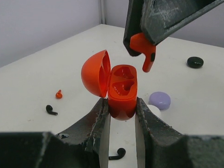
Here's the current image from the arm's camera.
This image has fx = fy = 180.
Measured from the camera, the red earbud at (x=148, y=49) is 109 mm away.
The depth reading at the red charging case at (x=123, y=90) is 127 mm.
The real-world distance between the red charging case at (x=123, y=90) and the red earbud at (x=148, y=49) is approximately 34 mm.
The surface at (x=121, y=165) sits 305 mm from the camera.
